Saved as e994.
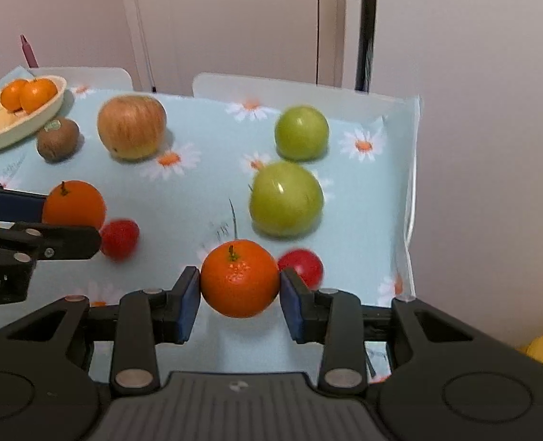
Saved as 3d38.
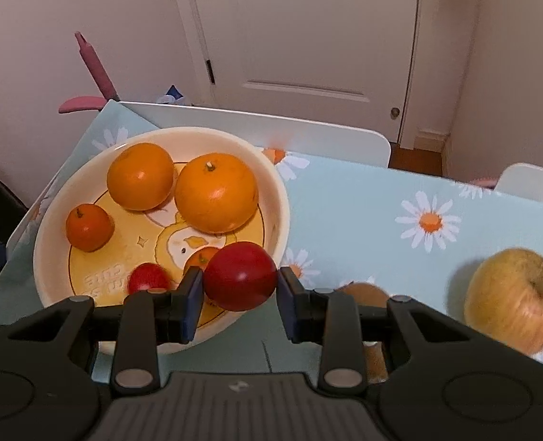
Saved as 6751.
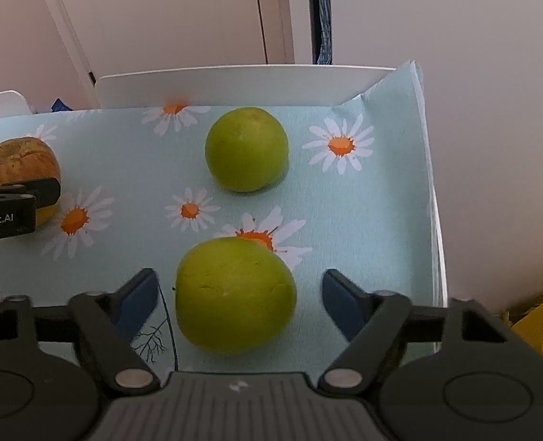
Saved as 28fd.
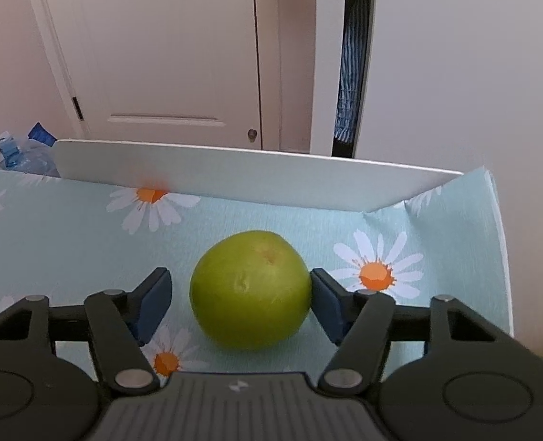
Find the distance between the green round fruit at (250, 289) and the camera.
13.5 centimeters.

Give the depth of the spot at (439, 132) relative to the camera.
24.8 centimeters.

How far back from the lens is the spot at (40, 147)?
86.8 centimeters.

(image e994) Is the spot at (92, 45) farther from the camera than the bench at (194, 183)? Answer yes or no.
Yes.

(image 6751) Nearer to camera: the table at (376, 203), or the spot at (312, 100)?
The table at (376, 203).

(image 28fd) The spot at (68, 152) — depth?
21.8 centimeters.

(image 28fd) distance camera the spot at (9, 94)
94.9 centimeters.

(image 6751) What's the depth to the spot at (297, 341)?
17.7 centimeters.

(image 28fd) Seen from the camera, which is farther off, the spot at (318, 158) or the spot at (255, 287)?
The spot at (318, 158).

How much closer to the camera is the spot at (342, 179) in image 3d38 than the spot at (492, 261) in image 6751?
27.9 centimeters.

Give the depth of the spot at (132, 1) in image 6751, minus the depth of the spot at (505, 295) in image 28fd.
90.1 centimeters.

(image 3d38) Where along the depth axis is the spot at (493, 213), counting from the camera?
26.5 centimeters.

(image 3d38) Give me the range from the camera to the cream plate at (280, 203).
24.9 centimeters.

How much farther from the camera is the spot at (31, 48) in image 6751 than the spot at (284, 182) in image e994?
75.3 centimeters.

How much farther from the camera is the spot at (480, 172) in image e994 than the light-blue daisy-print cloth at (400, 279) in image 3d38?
21.3 centimeters.

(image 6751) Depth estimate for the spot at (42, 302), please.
19.6 centimeters.

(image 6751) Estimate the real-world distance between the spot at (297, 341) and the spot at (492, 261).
57.2 centimeters.

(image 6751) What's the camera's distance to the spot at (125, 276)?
20.6 centimeters.

